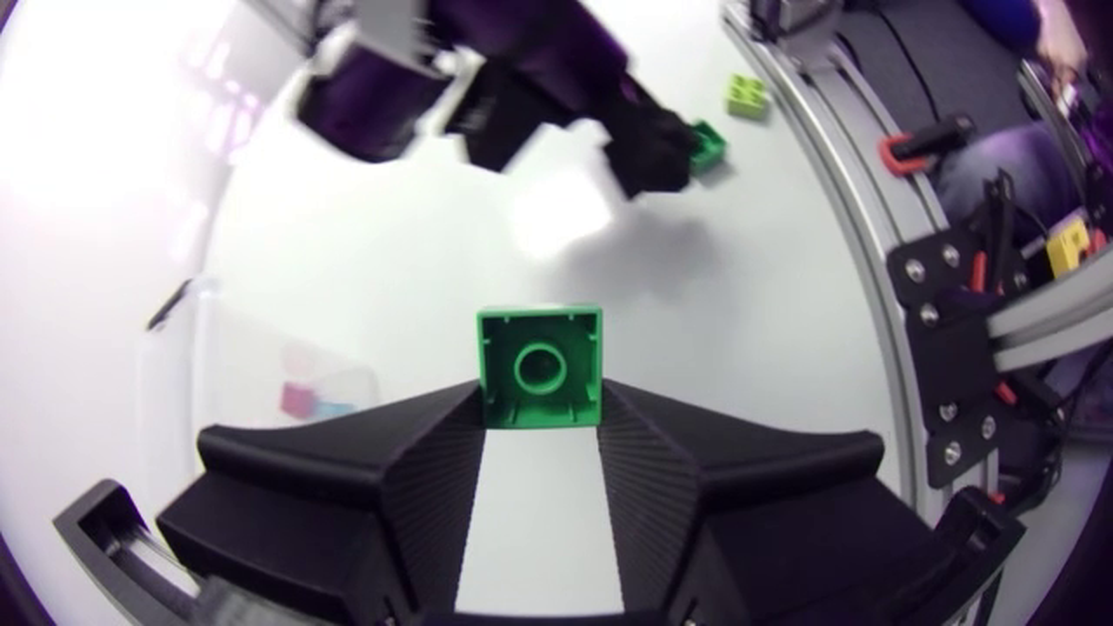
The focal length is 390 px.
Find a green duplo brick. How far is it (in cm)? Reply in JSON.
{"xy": [541, 364], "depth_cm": 11.2}
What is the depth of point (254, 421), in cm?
18.1
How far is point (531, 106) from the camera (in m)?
0.19
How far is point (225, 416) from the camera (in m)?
0.15
